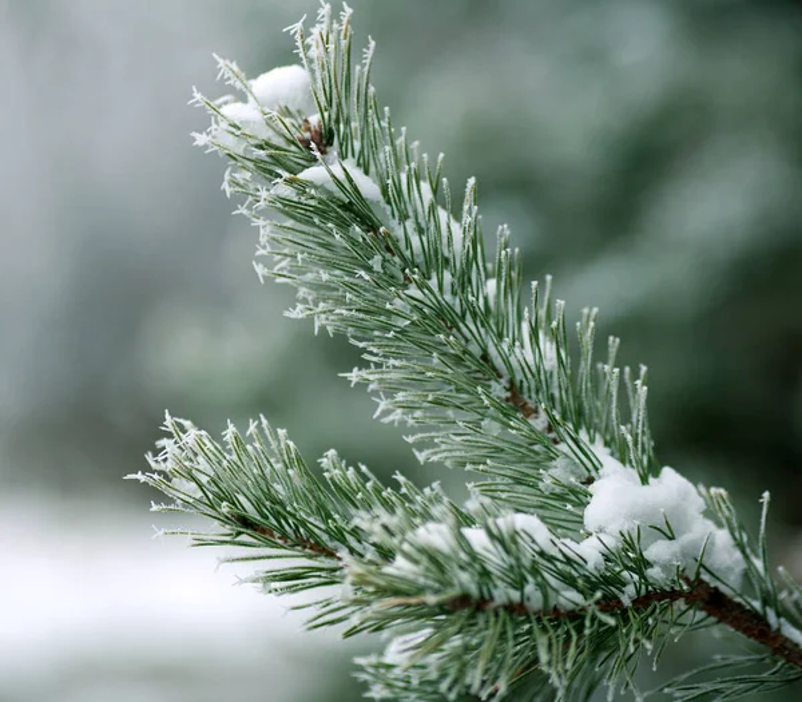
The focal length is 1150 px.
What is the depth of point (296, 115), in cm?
44.7
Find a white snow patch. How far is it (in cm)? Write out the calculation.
Location: (655, 516)
Opposite edges: (596, 480), (742, 572)
Size in the image = √((742 − 596)² + (572 − 480)²) = 173 px
Actual size ≈ 6.2 cm
Distance = focal length × actual size ÷ size in the image = 1150 × 6.2 ÷ 173 = 41.2 cm
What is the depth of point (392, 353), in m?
0.45
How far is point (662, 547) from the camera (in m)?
0.41
